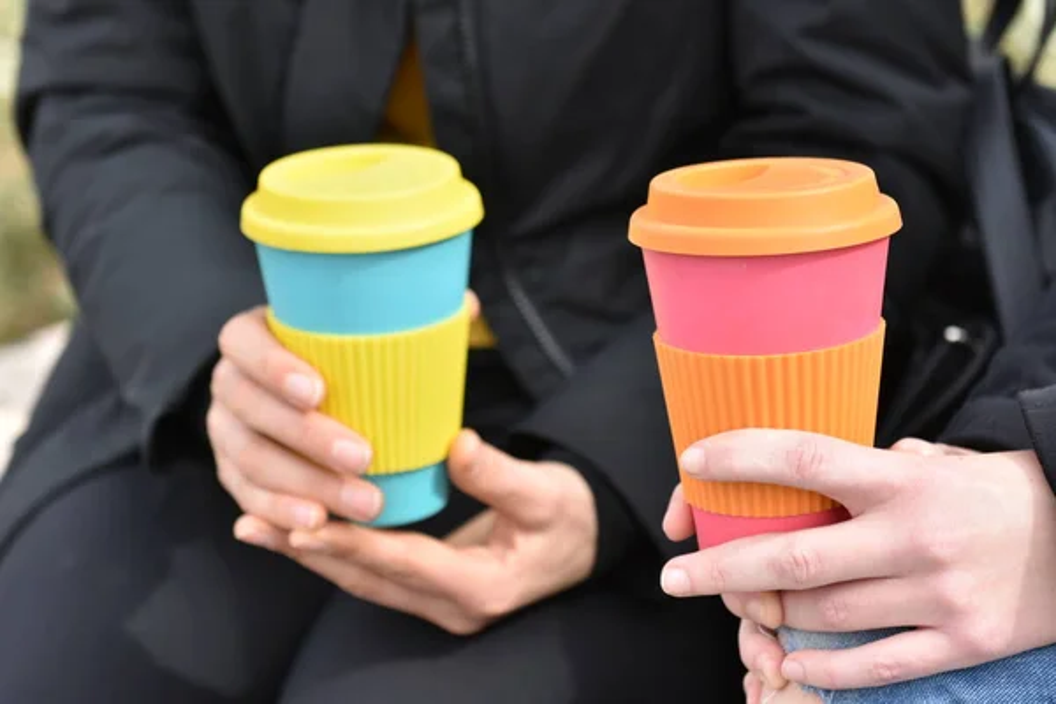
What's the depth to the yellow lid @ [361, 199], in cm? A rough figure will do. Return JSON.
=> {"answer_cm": 73}
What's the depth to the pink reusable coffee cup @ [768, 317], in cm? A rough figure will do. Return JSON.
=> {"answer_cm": 66}
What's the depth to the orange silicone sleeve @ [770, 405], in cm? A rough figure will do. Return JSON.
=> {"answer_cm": 67}
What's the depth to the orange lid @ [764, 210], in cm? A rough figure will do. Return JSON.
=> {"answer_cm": 64}
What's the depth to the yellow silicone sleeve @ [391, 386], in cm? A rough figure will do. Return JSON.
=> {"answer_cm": 77}
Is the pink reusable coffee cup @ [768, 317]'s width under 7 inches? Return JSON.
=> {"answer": true}
